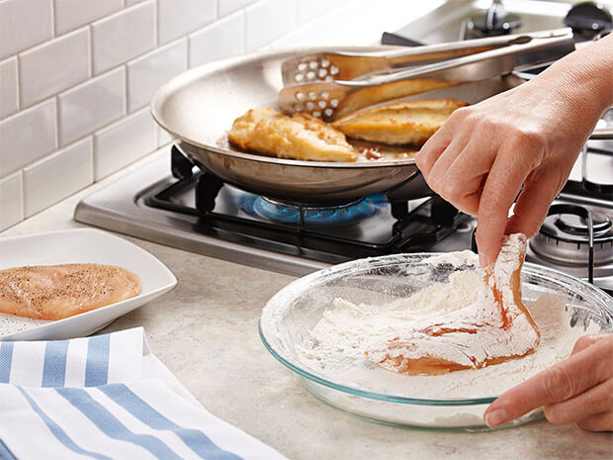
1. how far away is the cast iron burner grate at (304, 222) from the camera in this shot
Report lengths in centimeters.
106.0 centimeters
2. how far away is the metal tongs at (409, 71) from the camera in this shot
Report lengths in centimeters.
112.9 centimeters
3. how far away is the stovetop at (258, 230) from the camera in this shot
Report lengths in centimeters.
104.8 centimeters
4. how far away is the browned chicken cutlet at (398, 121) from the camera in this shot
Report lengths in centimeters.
113.0 centimeters
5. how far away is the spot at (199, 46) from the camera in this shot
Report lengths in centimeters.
125.0 centimeters
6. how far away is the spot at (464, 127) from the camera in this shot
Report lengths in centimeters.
85.2 centimeters
